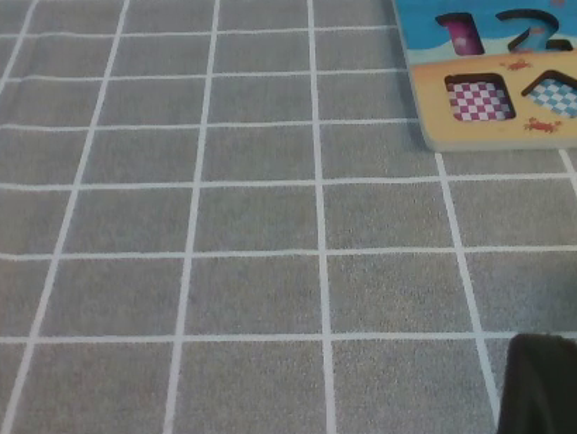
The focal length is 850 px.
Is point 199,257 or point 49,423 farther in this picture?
point 199,257

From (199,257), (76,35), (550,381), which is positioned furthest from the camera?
(76,35)

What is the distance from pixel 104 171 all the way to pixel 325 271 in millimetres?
108

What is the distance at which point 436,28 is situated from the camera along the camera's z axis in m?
0.413

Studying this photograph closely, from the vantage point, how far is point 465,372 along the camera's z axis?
0.266 meters

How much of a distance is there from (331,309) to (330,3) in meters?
0.214

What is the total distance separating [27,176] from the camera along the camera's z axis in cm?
35.0

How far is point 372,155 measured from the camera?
1.146 ft

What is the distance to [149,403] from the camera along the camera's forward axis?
26.3 cm

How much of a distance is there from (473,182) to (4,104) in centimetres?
21.4

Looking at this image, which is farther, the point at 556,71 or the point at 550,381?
the point at 556,71

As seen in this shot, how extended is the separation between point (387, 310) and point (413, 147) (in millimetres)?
90

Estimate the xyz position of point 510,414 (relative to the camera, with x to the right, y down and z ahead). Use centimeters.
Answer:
(3.0, 2.7, 11.7)

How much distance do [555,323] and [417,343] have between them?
0.045 meters

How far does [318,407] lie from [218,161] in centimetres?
12.9

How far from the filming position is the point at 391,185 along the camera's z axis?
1.099 feet

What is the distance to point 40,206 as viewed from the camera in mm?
336

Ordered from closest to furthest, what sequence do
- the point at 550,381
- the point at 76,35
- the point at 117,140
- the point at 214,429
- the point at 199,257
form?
1. the point at 550,381
2. the point at 214,429
3. the point at 199,257
4. the point at 117,140
5. the point at 76,35

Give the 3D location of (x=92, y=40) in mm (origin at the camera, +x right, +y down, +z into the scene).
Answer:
(-100, -90, 432)

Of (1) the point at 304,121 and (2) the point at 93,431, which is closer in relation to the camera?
(2) the point at 93,431

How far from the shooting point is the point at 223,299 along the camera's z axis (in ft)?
0.964

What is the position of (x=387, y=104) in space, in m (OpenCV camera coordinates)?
(0.043, -0.049, 0.376)

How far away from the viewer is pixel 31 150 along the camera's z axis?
1.196 ft
